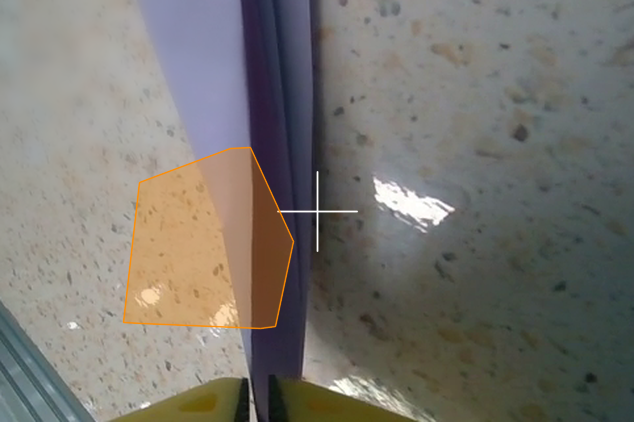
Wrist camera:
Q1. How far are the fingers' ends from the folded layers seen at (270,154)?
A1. 4 centimetres.

